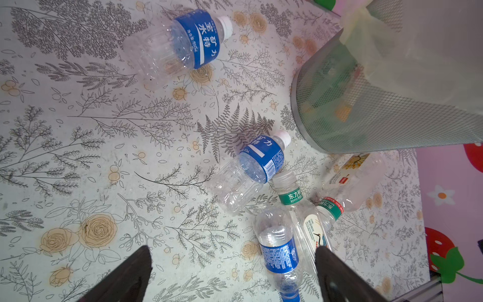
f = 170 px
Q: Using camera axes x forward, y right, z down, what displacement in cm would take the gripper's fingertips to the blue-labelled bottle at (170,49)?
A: (12.2, -8.2, -18.1)
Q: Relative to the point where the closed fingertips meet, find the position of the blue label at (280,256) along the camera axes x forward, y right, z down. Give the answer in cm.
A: (16.3, 7.1, 8.8)
